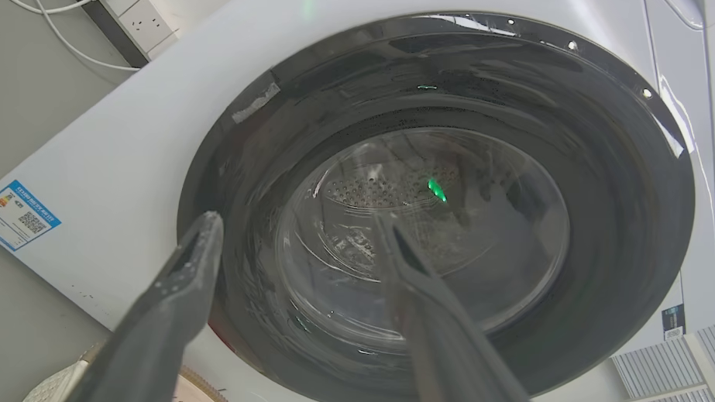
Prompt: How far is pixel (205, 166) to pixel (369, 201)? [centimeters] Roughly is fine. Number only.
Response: 19

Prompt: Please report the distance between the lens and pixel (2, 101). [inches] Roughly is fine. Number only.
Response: 21

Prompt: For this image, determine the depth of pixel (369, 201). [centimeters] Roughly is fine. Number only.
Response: 45

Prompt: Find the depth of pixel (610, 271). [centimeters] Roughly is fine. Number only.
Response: 40

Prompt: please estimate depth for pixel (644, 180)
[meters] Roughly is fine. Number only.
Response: 0.35

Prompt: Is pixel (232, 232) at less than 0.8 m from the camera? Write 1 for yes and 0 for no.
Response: 1

